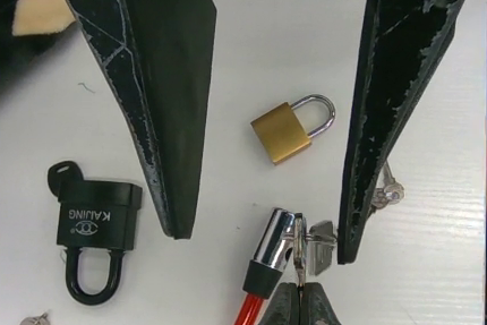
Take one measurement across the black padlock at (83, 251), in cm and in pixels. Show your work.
Actual size ≈ 8.7 cm
Edge pixels: (75, 299), (96, 180)
Size in the image = √((96 - 75)² + (299 - 180)²) = 121 px
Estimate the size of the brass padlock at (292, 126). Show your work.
Actual size ≈ 5.9 cm
Edge pixels: (263, 143), (333, 104)
Size in the image = √((333 - 263)² + (143 - 104)²) = 80 px
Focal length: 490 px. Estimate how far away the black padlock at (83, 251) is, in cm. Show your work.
Distance = focal length × actual size / size in the image = 490 × 8.7 / 121 = 35.2 cm
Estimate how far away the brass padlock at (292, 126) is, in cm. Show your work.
Distance = focal length × actual size / size in the image = 490 × 5.9 / 80 = 36.1 cm
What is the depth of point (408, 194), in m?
0.343
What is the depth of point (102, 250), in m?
0.362
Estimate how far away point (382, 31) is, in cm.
9.7
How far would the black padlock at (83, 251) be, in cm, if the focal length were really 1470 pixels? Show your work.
Distance = focal length × actual size / size in the image = 1470 × 8.7 / 121 = 105.7 cm
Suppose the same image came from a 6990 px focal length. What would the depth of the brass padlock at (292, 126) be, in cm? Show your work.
Distance = focal length × actual size / size in the image = 6990 × 5.9 / 80 = 515.5 cm
